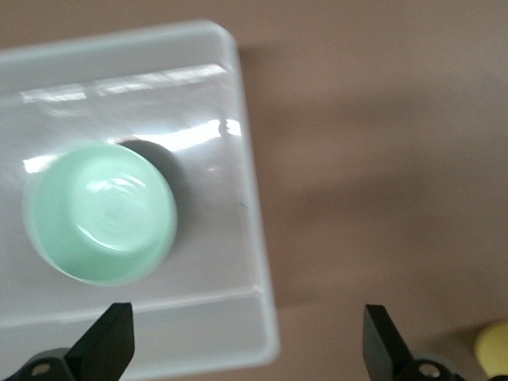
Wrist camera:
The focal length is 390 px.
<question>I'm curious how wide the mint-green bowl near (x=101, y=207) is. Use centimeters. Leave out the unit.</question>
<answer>12.7</answer>
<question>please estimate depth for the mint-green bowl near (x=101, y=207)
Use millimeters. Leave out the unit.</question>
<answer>366</answer>
